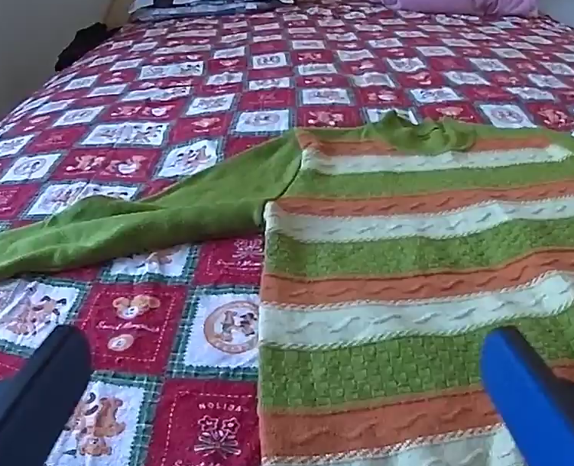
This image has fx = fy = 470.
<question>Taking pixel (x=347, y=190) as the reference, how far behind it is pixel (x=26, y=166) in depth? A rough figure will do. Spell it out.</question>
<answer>eleven centimetres</answer>
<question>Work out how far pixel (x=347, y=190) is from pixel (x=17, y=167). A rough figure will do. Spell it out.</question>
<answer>forty-four centimetres</answer>
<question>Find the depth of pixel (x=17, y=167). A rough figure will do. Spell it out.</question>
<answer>fifty-six centimetres</answer>
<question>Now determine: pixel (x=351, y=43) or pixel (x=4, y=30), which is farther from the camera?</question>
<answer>pixel (x=4, y=30)</answer>
